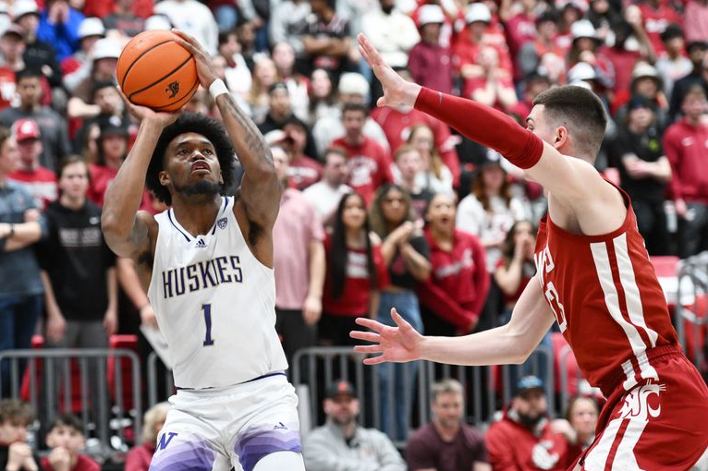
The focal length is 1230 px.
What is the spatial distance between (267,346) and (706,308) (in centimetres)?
668

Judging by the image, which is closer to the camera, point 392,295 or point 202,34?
point 392,295

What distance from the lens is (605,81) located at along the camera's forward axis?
17.8m

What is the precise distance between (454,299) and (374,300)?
0.82 metres

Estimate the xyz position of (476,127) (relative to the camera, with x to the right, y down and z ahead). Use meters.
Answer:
(0.51, -0.45, 5.12)

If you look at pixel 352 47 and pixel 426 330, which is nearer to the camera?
pixel 426 330

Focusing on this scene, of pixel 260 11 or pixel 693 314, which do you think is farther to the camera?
pixel 260 11

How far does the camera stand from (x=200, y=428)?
20.8 ft

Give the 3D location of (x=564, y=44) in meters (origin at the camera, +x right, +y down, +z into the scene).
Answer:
(3.33, -3.02, 19.35)

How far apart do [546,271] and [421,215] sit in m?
6.88

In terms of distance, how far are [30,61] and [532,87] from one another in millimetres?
6488

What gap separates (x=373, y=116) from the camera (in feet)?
50.2

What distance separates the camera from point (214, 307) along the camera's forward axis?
6.45 meters

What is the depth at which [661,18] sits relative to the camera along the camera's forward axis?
20.6m

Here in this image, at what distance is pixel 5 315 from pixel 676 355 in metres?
7.07

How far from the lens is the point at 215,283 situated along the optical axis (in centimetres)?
649

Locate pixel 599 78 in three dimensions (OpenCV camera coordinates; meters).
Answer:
(3.53, -2.25, 17.60)

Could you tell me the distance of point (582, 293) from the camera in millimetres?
5488

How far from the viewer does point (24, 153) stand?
11835 millimetres

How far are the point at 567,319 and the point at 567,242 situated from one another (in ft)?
1.25

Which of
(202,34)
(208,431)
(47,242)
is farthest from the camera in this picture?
(202,34)

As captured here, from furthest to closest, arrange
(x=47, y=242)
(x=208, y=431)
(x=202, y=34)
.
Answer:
(x=202, y=34)
(x=47, y=242)
(x=208, y=431)

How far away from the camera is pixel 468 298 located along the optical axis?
38.8 ft
